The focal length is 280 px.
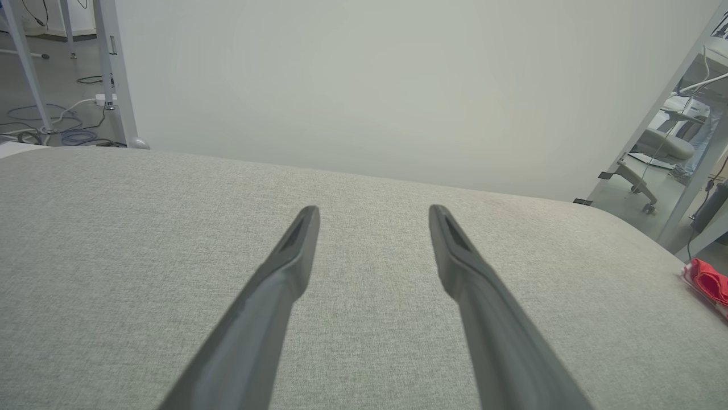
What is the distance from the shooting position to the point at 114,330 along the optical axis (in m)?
0.174

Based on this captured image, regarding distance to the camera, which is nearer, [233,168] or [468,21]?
[233,168]

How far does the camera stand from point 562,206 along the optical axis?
543 mm

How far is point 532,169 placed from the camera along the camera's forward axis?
0.725 meters

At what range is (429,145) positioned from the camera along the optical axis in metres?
0.670

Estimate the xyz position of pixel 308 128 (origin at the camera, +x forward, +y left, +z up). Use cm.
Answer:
(63.1, 12.4, 15.2)

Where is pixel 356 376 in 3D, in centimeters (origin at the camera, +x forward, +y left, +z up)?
(18.6, 0.4, -12.3)

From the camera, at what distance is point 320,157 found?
674 mm

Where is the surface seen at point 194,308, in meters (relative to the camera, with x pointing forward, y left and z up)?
(0.199, 0.123, -0.083)

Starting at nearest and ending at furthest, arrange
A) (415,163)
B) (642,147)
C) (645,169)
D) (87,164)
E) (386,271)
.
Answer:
(386,271) < (87,164) < (415,163) < (642,147) < (645,169)

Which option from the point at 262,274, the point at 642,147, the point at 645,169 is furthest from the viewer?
the point at 645,169

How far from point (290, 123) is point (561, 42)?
0.596 m

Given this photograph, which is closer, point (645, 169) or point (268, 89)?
point (268, 89)

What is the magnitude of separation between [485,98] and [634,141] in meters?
0.445

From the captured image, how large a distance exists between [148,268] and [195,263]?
0.034 meters

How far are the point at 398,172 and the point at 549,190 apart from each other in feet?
1.431

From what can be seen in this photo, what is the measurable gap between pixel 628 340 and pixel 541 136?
531 mm

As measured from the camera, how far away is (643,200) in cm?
194.5

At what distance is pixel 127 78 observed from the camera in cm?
54.8

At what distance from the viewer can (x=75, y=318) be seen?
17.4 centimetres

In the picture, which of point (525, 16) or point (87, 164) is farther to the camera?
point (525, 16)

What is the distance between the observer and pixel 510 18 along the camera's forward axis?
0.530m

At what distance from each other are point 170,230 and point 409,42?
1.705ft
